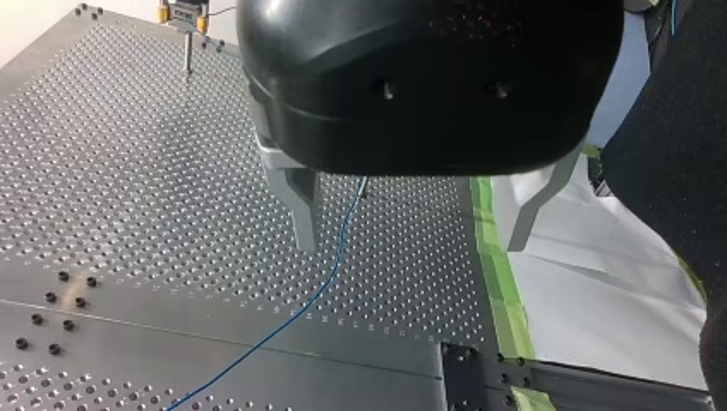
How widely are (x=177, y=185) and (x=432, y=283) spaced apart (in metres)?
0.387

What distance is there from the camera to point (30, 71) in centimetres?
83.4

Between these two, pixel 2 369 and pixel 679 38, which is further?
pixel 679 38

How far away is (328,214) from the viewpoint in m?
0.783

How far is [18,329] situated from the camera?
1.717 feet

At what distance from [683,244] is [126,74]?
1.056 meters

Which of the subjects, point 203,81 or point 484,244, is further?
point 203,81

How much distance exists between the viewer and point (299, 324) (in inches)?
24.54

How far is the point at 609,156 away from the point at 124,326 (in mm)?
1036

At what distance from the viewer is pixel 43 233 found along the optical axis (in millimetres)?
616

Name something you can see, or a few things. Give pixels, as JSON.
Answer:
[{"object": "blue cable", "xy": [331, 279]}]

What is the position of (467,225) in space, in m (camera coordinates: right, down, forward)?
(0.162, 0.006, 0.861)

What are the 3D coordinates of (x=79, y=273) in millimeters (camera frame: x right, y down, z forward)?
(-327, 58, 592)

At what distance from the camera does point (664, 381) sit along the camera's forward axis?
735mm

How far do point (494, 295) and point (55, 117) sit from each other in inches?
27.40

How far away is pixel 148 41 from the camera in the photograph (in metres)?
1.003

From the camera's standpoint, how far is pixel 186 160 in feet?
2.568

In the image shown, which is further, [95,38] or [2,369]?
[95,38]
